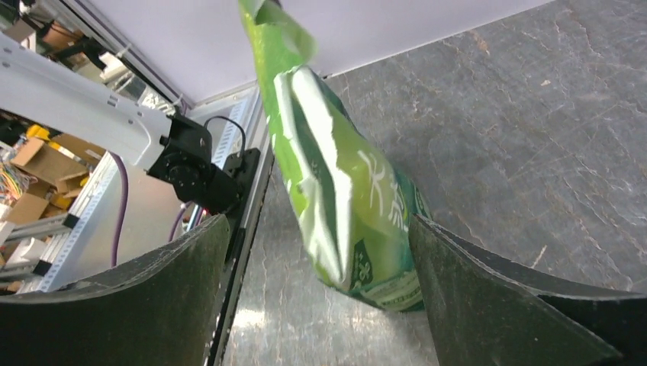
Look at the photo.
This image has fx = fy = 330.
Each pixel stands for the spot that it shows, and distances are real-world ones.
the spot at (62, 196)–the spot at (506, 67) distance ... 3466 millimeters.
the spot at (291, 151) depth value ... 142 millimeters.
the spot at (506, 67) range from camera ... 413 millimeters.
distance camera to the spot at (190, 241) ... 110 millimeters.
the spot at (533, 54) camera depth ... 404 millimeters.
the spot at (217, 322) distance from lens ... 405 millimeters.
